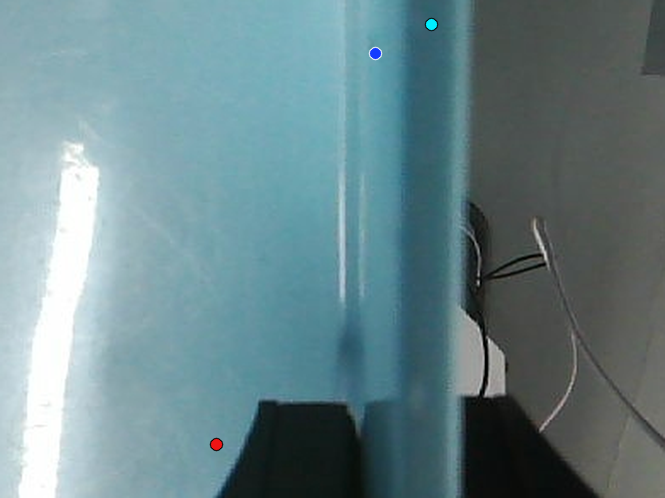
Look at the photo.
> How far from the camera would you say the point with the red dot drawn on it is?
Measured from the camera, the point with the red dot drawn on it is 6.5 inches away.
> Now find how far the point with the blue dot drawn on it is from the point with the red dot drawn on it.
The point with the red dot drawn on it and the point with the blue dot drawn on it are 3.2 inches apart.
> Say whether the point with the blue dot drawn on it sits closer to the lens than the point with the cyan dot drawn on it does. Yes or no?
no
